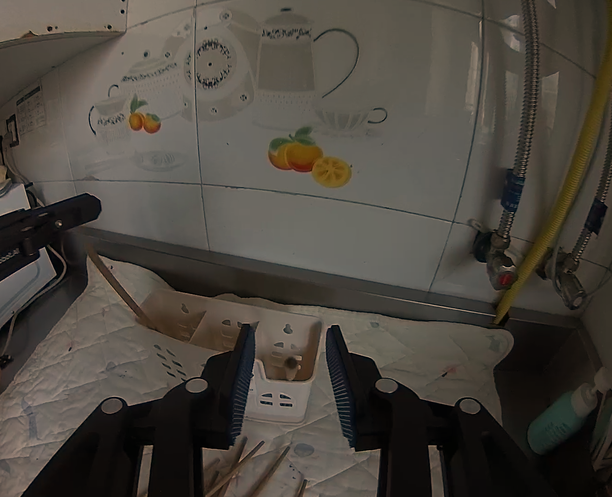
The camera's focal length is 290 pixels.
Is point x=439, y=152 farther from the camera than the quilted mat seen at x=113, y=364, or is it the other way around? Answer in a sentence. Depth comparison of point x=439, y=152 and the quilted mat seen at x=113, y=364: the farther is the quilted mat seen at x=113, y=364.
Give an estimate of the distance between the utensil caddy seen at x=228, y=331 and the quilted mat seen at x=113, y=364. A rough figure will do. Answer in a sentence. The real-world distance between the utensil caddy seen at x=228, y=331 and the quilted mat seen at x=113, y=364 is approximately 22 centimetres.
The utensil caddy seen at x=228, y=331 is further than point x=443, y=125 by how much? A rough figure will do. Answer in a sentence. The depth gap between point x=443, y=125 and the farther utensil caddy seen at x=228, y=331 is 5 centimetres.
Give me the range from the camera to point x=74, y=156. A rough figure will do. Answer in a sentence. In camera coordinates, point x=74, y=156 has a depth of 39 centimetres.
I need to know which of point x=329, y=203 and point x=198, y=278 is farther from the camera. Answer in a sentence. In this photo, of point x=329, y=203 and point x=198, y=278, the more distant one is point x=198, y=278.
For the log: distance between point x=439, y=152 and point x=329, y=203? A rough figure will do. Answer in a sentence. As the crow flies, point x=439, y=152 to point x=329, y=203 is 15 centimetres.
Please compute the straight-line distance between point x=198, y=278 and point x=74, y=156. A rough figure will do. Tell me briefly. Straight-line distance, point x=198, y=278 to point x=74, y=156: 35 centimetres.
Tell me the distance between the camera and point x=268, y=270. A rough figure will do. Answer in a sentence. Measured from the camera, point x=268, y=270 is 40 centimetres away.
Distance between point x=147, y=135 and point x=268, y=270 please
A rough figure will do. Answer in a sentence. Between point x=147, y=135 and point x=268, y=270, the distance is 27 centimetres.
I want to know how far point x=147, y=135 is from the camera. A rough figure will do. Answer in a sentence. Seen from the camera, point x=147, y=135 lies at a depth of 34 centimetres.
